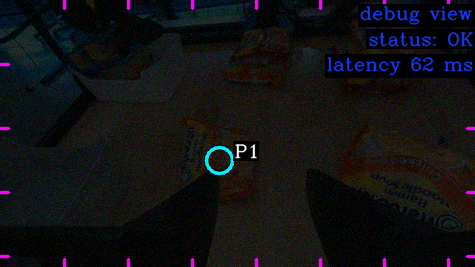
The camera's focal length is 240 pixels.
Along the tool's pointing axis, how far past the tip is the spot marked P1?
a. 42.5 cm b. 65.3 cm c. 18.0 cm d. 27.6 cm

c. 18.0 cm

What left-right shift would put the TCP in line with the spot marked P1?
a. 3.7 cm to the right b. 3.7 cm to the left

b. 3.7 cm to the left

